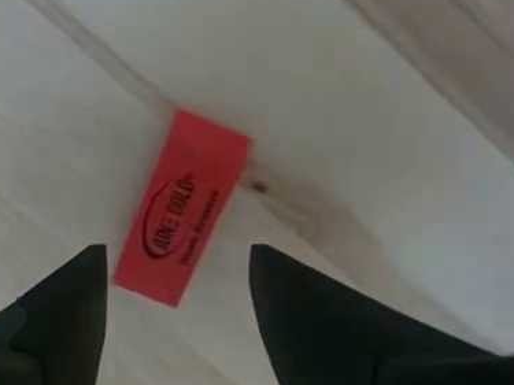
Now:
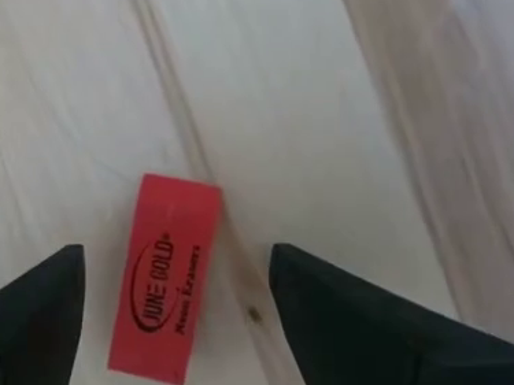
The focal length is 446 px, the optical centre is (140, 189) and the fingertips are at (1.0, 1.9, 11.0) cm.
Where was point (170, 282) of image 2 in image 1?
[184, 219]
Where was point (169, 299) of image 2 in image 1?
[180, 233]
